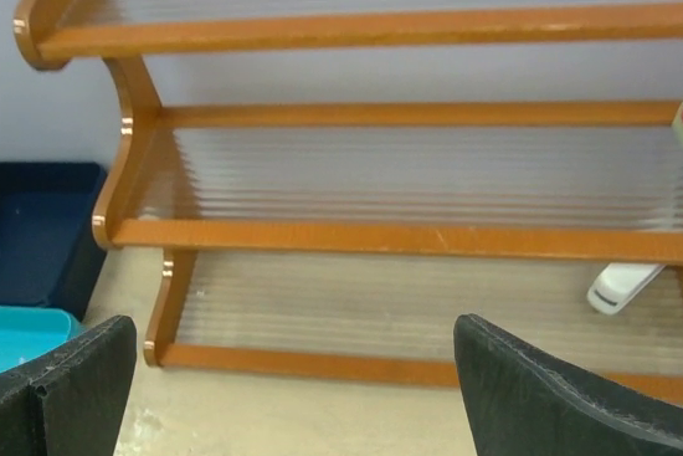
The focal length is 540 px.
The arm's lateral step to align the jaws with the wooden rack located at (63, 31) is one hundred thirty-eight millimetres left.
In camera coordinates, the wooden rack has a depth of three hundred eighteen millimetres.
